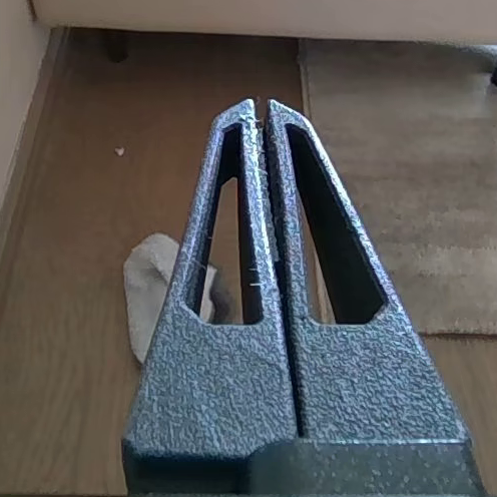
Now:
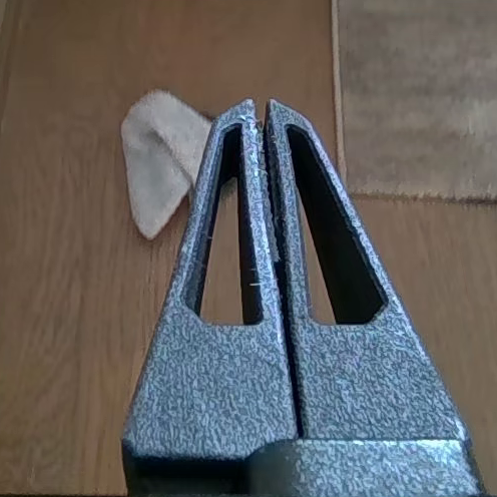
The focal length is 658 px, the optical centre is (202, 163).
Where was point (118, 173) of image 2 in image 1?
[119, 311]
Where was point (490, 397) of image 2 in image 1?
out of view
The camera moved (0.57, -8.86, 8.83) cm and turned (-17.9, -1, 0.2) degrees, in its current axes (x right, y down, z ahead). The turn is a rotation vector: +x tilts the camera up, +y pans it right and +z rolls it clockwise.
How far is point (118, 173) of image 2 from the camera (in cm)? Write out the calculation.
Match in image 1: (119, 311)
Lens distortion: small
With the camera's turn undone = (119, 311) rotated by (17.9, 1, -0.2) degrees = (132, 103)
Disparity in y = 103 − 173 = -70 px
Pixels from centre = 103 − 163 = -60 px
Depth = (focal length × move down − pixels from centre × move ahead) ÷ disparity = (658 × (-8.86) − (-60) × 8.83) ÷ (-70) = (-5829.88 − (-529.8)) ÷ (-70) = -5300.08 ÷ (-70) = 75.7 cm
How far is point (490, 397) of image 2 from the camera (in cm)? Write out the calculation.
Match in image 1: out of view, so can't triangulate
Estimated depth ≈ 67.5 cm
